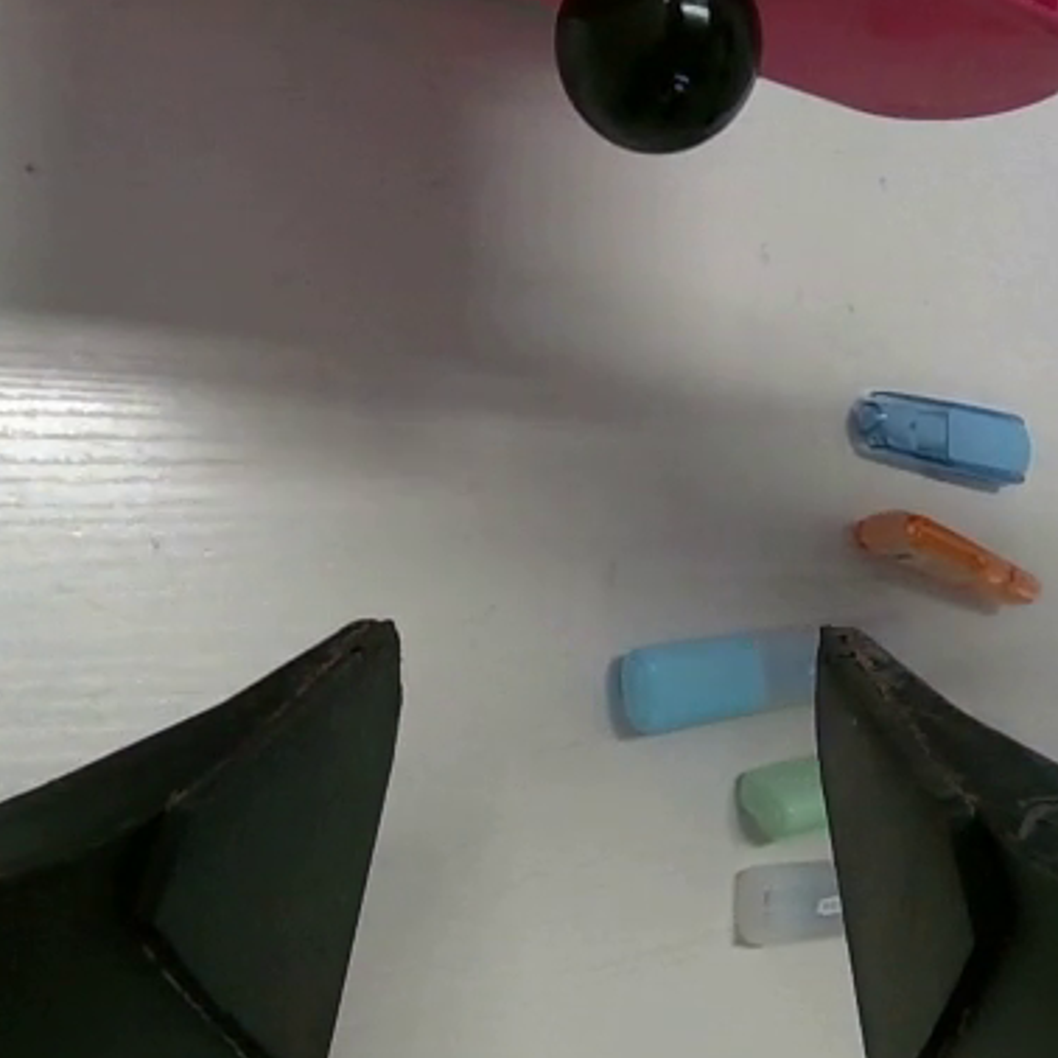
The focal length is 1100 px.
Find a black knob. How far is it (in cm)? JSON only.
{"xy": [659, 26], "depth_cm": 15.3}
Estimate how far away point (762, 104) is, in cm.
36.8
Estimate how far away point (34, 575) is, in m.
0.23
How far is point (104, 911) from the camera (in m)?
0.07
